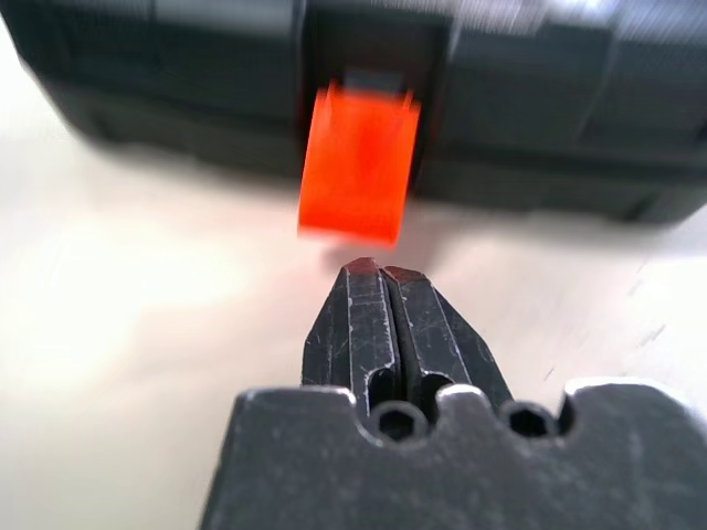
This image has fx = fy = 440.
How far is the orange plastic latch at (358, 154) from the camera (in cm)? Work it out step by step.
Physical size ≈ 3.5 cm
Edges: (346, 233), (369, 93)
Size in pixels = √((369 - 346)² + (233 - 93)²) = 142 px
Distance from the camera = focal length · physical size / size in pixels = 440 · 3.5 / 142 = 10.8 cm
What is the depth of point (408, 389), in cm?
6.5
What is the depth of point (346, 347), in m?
0.067
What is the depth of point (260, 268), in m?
0.137
